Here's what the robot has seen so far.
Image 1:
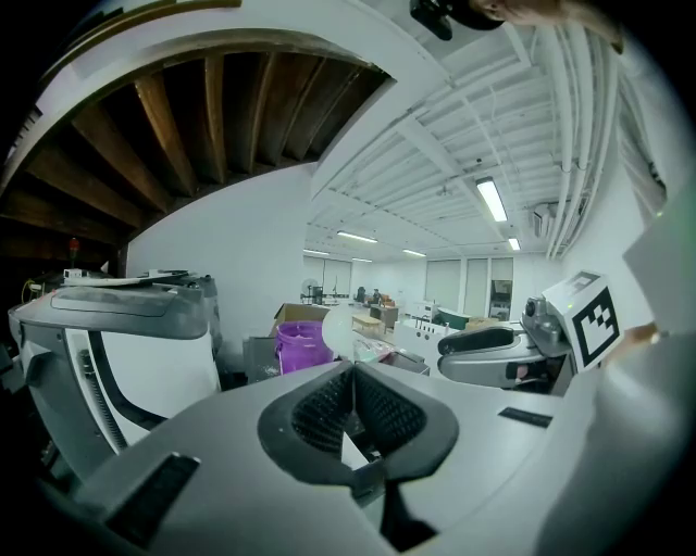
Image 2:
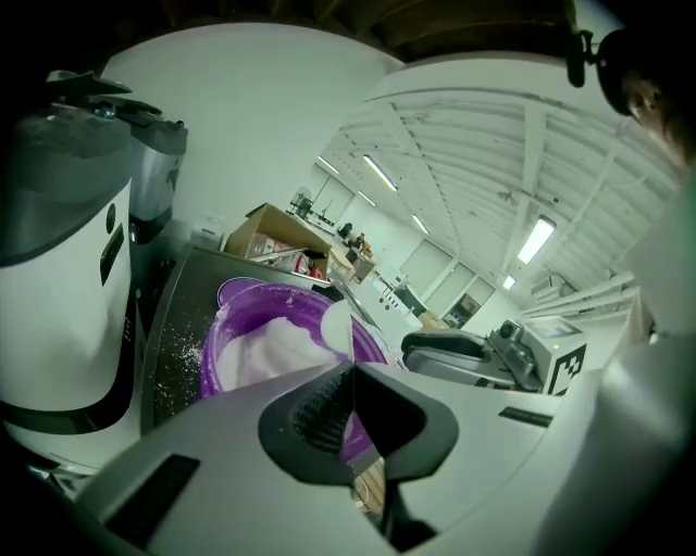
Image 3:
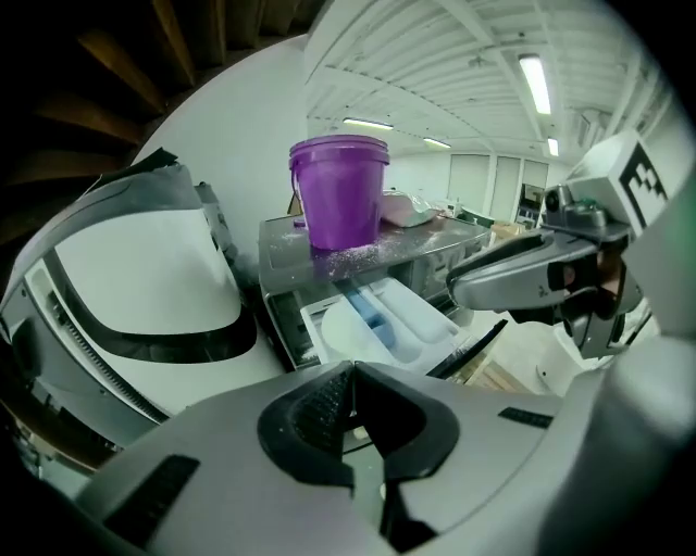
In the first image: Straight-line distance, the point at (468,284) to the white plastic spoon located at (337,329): six hundred twenty centimetres.
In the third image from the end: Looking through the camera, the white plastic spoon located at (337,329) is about thirteen centimetres away.
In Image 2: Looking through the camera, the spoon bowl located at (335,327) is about fourteen centimetres away.
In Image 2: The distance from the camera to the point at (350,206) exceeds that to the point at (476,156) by three hundred eighty-nine centimetres.
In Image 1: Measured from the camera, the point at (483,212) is two hundred nine centimetres away.
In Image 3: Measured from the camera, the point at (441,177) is four hundred forty-two centimetres away.
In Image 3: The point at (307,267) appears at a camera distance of twenty-one centimetres.
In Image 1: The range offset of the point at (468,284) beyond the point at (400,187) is two hundred sixty-four centimetres.
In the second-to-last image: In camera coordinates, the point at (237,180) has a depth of ninety-one centimetres.
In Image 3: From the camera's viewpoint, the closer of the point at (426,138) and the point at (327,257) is the point at (327,257).
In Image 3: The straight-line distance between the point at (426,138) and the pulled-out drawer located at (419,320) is five hundred forty-four centimetres.
